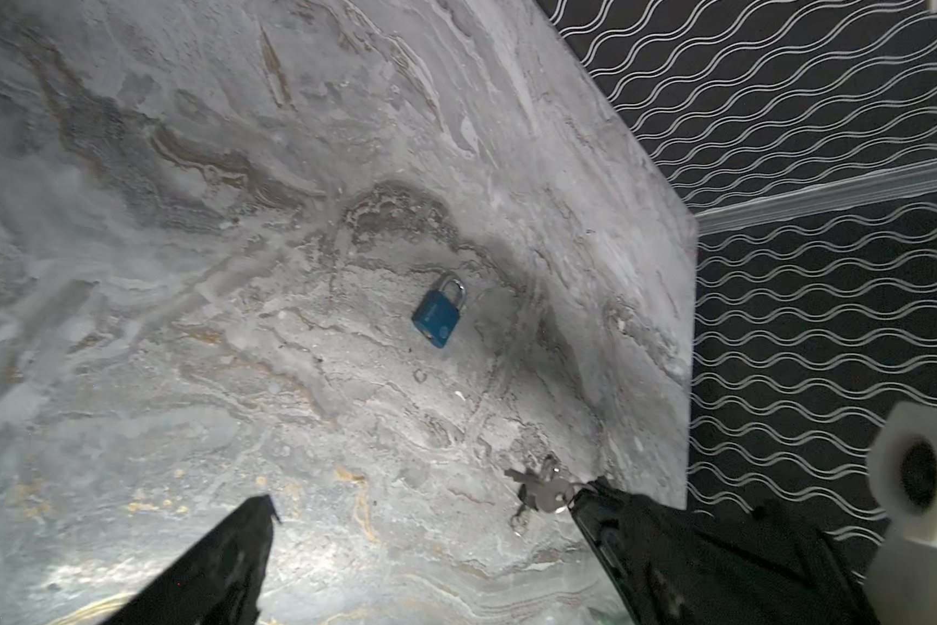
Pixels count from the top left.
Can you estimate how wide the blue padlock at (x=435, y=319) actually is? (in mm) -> 37 mm
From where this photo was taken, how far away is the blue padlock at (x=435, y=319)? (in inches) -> 12.5 in
